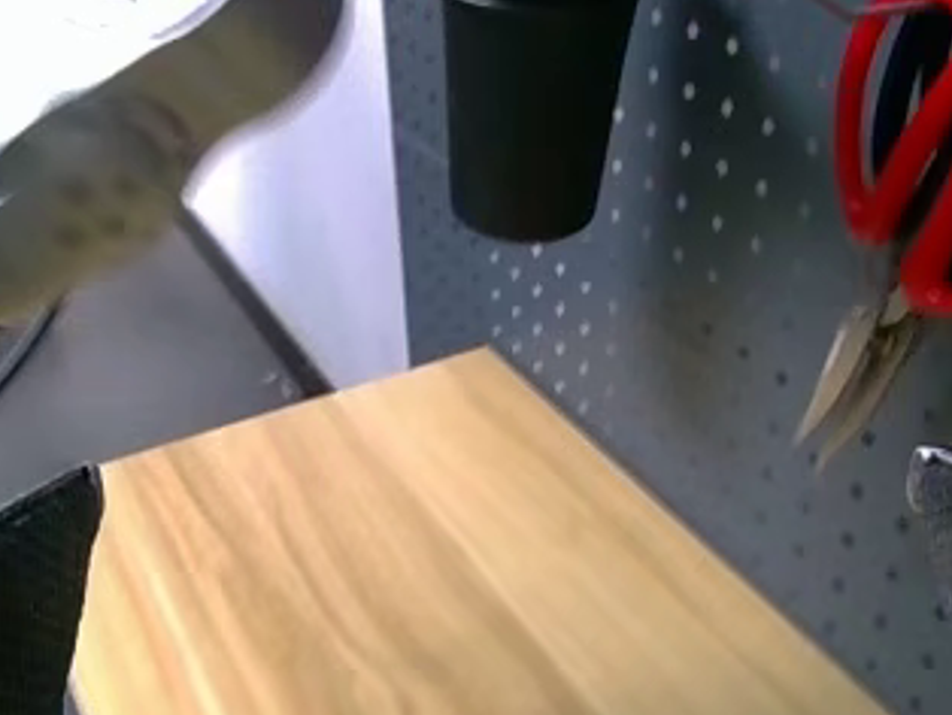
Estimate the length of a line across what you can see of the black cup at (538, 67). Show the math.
Real size ~ 6.4 cm
Opposite edges: (446, 54), (620, 79)
Apparent size = sqrt((620 - 446)**2 + (79 - 54)**2) = 176 px
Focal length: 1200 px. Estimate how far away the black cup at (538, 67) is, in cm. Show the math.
Depth = focal length * real size / apparent size = 1200 * 6.4 / 176 = 43.6 cm
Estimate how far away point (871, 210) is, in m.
0.350
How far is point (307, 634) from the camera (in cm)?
55.0
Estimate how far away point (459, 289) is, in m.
0.771
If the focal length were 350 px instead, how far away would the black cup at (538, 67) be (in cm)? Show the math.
Depth = focal length * real size / apparent size = 350 * 6.4 / 176 = 12.7 cm
